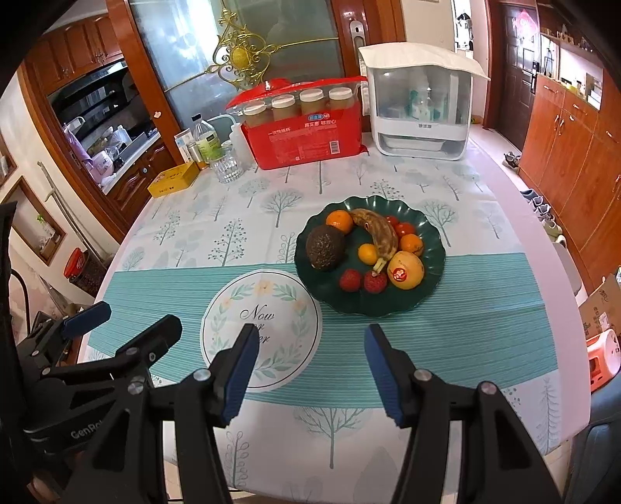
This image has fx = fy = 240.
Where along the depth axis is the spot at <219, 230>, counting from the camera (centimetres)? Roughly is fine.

50 cm

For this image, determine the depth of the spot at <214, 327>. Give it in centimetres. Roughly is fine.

36 cm

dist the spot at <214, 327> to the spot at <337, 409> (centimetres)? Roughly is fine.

23 cm

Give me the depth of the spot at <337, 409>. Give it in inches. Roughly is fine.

10 in

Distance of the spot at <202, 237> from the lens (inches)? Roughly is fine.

19 in

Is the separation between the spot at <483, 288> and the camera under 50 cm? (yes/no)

yes

